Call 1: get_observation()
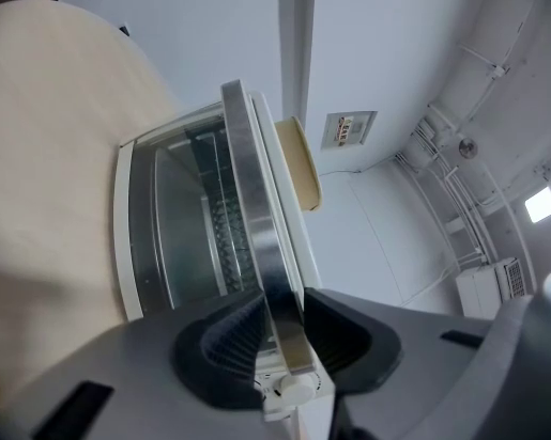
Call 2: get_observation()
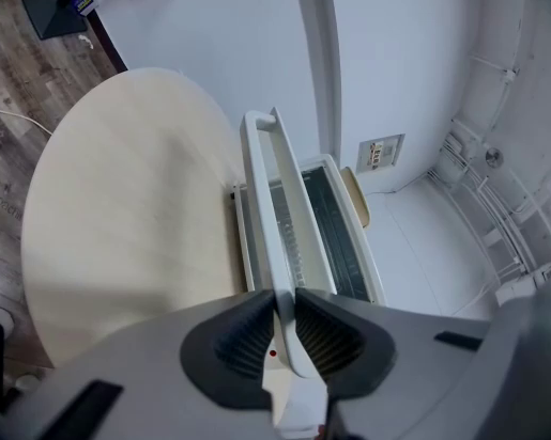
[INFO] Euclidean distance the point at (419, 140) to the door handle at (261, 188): 2.15 m
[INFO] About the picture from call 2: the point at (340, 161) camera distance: 1.45 m
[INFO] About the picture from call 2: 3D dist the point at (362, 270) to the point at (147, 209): 0.33 m
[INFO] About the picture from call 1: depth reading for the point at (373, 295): 1.48 m
